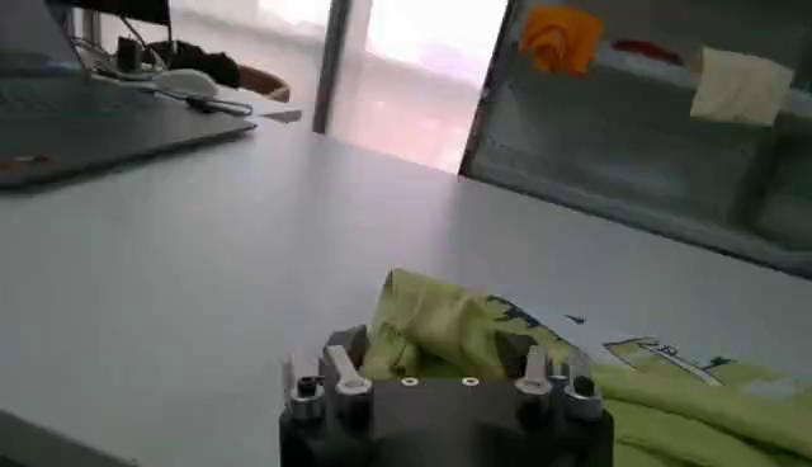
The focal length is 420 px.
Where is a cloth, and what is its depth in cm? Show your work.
Pixel: (562, 29)
Edge pixels: (524, 28), (594, 50)
Size in the image = √((594 − 524)² + (50 − 28)²) = 73 px
Actual size ≈ 18.3 cm
Depth = focal length × actual size / size in the image = 420 × 18.3 / 73 = 105.3 cm
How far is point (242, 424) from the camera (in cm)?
16.1
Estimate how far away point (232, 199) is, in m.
0.359
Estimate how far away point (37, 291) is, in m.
0.200
